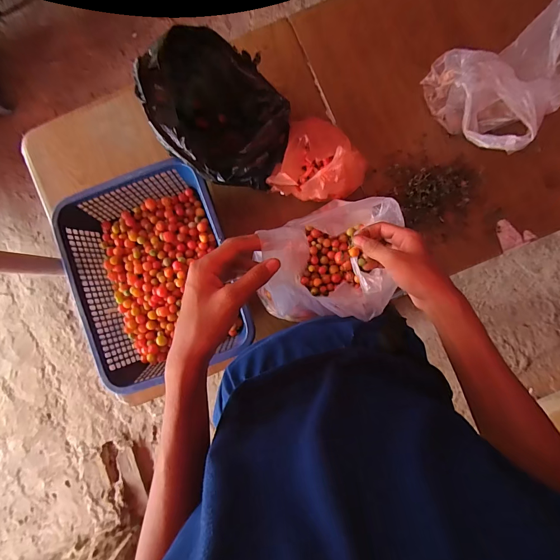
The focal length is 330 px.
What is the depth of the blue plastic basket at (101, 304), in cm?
59.9
